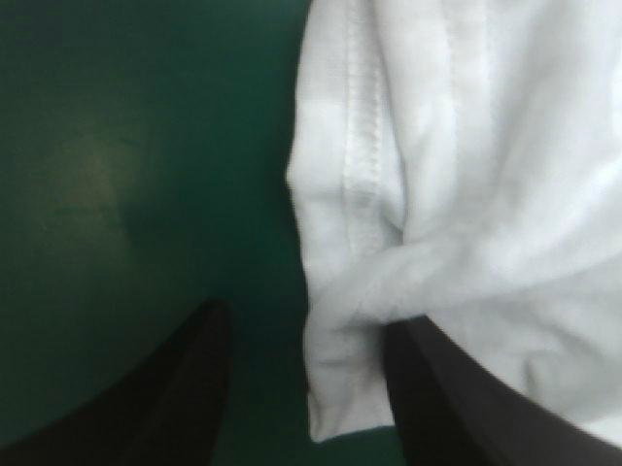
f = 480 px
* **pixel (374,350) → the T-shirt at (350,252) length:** 2.7 cm
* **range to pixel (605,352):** 12.0 cm
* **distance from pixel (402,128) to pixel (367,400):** 7.1 cm
